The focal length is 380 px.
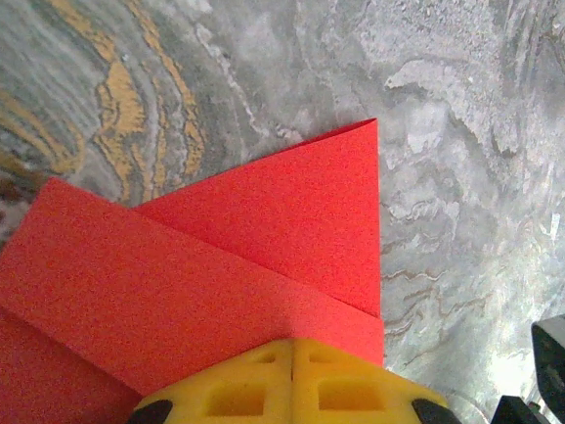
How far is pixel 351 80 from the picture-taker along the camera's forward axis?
88mm

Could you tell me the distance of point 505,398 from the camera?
0.182 metres

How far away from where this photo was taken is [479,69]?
0.439ft

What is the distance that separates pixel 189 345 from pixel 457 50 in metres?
0.116

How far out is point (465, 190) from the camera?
149mm

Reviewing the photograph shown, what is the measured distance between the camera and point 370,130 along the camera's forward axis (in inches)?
3.68

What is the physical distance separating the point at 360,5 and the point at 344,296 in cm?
6.9

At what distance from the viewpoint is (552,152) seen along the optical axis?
231 mm

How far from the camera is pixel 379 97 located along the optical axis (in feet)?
0.319

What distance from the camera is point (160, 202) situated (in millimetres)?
61

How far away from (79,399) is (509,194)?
200 millimetres

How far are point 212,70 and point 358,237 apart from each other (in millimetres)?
55

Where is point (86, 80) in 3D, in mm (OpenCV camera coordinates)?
(-26, -17, 51)

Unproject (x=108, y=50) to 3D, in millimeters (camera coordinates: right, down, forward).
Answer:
(-24, -22, 52)

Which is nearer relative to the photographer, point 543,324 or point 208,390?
point 208,390

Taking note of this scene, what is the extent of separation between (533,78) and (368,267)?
0.141m

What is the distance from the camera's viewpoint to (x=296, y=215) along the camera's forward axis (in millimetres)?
81

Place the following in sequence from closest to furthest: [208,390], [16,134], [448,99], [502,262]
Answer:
[16,134]
[208,390]
[448,99]
[502,262]

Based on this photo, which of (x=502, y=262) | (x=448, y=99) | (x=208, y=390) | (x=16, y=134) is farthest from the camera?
(x=502, y=262)

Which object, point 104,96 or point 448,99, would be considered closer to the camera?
point 104,96

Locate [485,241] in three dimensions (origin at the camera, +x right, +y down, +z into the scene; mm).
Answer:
(96, 14, 181)

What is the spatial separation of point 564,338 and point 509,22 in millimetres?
117

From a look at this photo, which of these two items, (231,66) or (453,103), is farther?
(453,103)
